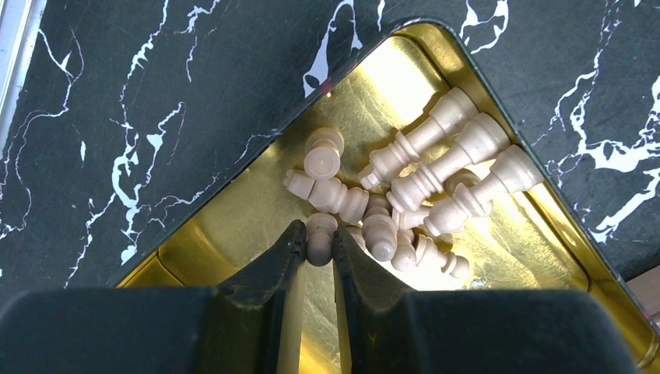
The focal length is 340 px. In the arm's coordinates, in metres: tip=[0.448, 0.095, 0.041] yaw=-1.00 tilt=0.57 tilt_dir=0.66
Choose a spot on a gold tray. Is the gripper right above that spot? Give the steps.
Gold tray: at (528, 249)
Where the gripper would land: (318, 230)
Error right in the image ≈ 0.103 m
Error up in the image ≈ -0.017 m
Image right, in the arm's axes = (cos(yaw), sin(yaw)) = (cos(-1.00), sin(-1.00)) = (0.540, -0.841)
Image up, in the arm's axes = (-sin(yaw), cos(yaw)) = (0.841, 0.540)
Move = error right * image right + error up * image up = 0.103 * (0.540, -0.841) + (-0.017) * (0.841, 0.540) = (0.041, -0.096) m
Target = tip + move = (0.448, 0.095) + (0.041, -0.096) = (0.489, -0.001) m
Distance to move = sqrt(0.041^2 + (-0.096)^2) = 0.104 m
Lined up (within 0.02 m)? 0.104 >= 0.02, so no
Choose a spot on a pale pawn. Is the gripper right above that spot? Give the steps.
Pale pawn: at (321, 222)
Where the gripper would land: (318, 230)
Error right in the image ≈ 0.001 m
Error up in the image ≈ 0.005 m
Image right, in the arm's axes = (cos(yaw), sin(yaw)) = (cos(-1.00), sin(-1.00)) = (0.540, -0.841)
Image up, in the arm's axes = (-sin(yaw), cos(yaw)) = (0.841, 0.540)
Move = error right * image right + error up * image up = 0.001 * (0.540, -0.841) + 0.005 * (0.841, 0.540) = (0.005, 0.002) m
Target = tip + move = (0.448, 0.095) + (0.005, 0.002) = (0.453, 0.097) m
Distance to move = sqrt(0.005^2 + 0.002^2) = 0.005 m
Lined up (within 0.02 m)? 0.005 < 0.02, so yes
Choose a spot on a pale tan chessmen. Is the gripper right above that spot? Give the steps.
Pale tan chessmen: at (454, 109)
Where the gripper would land: (318, 230)
Error right in the image ≈ 0.053 m
Error up in the image ≈ 0.053 m
Image right, in the arm's axes = (cos(yaw), sin(yaw)) = (cos(-1.00), sin(-1.00)) = (0.540, -0.841)
Image up, in the arm's axes = (-sin(yaw), cos(yaw)) = (0.841, 0.540)
Move = error right * image right + error up * image up = 0.053 * (0.540, -0.841) + 0.053 * (0.841, 0.540) = (0.073, -0.016) m
Target = tip + move = (0.448, 0.095) + (0.073, -0.016) = (0.521, 0.079) m
Distance to move = sqrt(0.073^2 + (-0.016)^2) = 0.075 m
Lined up (within 0.02 m)? 0.075 >= 0.02, so no
